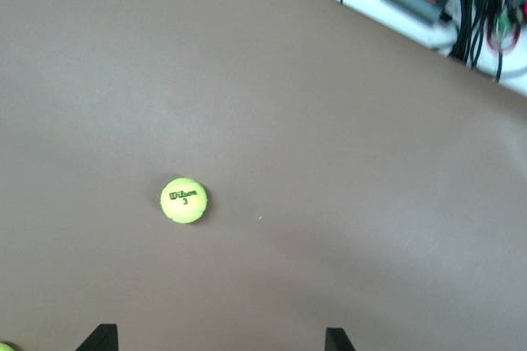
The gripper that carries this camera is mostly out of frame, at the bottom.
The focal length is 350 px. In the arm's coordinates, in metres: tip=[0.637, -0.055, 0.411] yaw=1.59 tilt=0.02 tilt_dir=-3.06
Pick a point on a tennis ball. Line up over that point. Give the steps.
Tennis ball: pixel (183, 197)
Spot straight below the gripper: (238, 236)
Offset right in the picture: about -0.078 m
Offset up in the picture: about 0.067 m
Picture right, in the arm's axes = (cos(yaw), sin(yaw)) = (cos(1.59), sin(1.59)) = (-0.019, 1.000)
Picture up, in the arm's axes = (-sin(yaw), cos(yaw)) = (-1.000, -0.019)
Move = offset right * picture right + offset up * picture up = -0.078 * (-0.019, 1.000) + 0.067 * (-1.000, -0.019) = (-0.066, -0.079) m
Goal = tip + move = (0.637, -0.055) + (-0.066, -0.079) = (0.571, -0.134) m
Length of the move = sqrt((-0.066)^2 + (-0.079)^2) = 0.103 m
Lined up before moving (within 0.02 m)? 0.103 >= 0.02, so no
